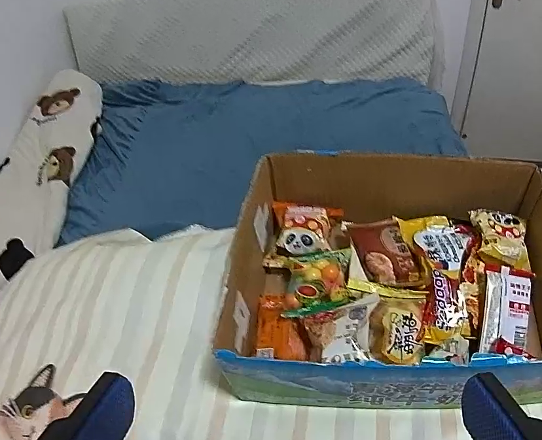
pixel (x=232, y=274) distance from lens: 0.35 meters
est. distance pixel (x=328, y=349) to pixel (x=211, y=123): 1.17 meters
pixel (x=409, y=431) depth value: 0.32 meters
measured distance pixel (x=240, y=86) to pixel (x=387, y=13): 0.66 meters
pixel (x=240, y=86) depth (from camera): 1.54 meters
